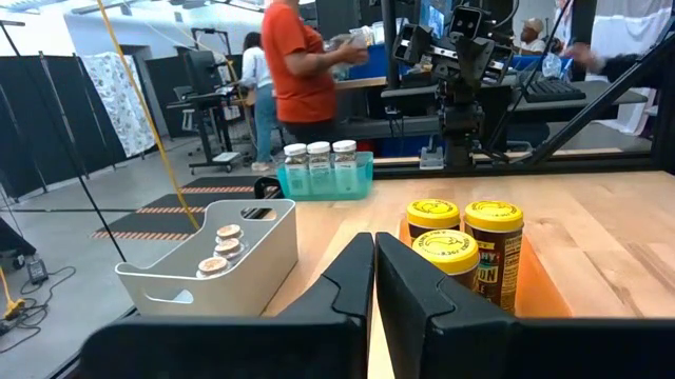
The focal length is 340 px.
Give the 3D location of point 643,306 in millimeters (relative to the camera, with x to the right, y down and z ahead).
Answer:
(286, 108, 319)

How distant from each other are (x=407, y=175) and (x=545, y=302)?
1.456 feet

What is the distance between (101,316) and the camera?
1.805m

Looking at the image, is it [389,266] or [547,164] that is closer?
[389,266]

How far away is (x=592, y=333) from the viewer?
3.5 cm

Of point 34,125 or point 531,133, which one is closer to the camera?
point 531,133

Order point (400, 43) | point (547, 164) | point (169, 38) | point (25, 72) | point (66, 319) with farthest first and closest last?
1. point (169, 38)
2. point (25, 72)
3. point (66, 319)
4. point (547, 164)
5. point (400, 43)

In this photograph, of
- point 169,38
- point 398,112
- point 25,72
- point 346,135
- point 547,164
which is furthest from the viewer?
point 169,38

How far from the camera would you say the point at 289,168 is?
0.682 m

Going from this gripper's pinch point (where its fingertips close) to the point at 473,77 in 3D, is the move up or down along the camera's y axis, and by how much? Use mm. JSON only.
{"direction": "up", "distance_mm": 193}

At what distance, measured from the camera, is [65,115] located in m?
4.519

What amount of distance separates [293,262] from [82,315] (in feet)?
6.561

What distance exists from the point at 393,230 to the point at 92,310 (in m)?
2.074

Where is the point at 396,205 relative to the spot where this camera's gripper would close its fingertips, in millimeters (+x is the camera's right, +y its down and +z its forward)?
(91, 5, 512)

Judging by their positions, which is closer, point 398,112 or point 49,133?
point 398,112

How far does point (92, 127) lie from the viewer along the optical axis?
15.859ft

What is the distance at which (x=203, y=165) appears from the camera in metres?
4.441

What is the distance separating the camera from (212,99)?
408.7 cm

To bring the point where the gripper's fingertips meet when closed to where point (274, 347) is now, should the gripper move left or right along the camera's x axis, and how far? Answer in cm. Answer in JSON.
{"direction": "left", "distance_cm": 1.7}

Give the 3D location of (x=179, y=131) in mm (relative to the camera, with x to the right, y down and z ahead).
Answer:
(-2646, -1020, 5617)

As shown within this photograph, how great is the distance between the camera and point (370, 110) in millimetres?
2628

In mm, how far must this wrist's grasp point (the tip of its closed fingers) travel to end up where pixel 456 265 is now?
152

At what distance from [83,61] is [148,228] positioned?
346.0 centimetres

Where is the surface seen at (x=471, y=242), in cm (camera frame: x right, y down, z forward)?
(9.9, 3.7, 25.6)

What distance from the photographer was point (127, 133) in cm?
525.8

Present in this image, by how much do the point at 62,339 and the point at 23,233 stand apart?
2150 mm

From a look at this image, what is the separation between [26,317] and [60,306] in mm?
155
